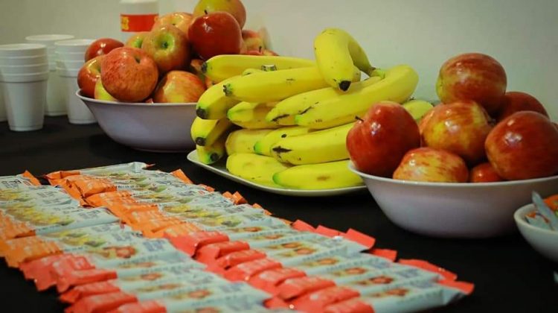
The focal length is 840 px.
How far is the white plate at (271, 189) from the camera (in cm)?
119.8
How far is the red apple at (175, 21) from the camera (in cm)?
167.5
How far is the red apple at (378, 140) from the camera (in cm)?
105.0
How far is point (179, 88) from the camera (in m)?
1.505
